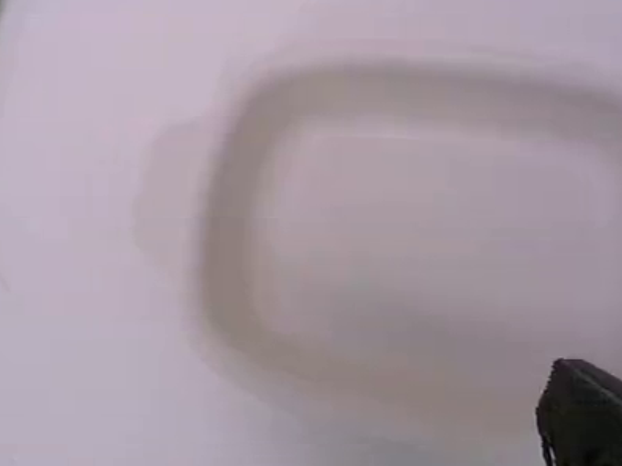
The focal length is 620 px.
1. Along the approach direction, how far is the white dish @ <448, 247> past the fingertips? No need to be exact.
~15 centimeters
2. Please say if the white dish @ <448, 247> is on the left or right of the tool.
Right
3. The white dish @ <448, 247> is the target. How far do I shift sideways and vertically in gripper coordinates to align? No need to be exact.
Right 8 centimeters, then down 7 centimeters
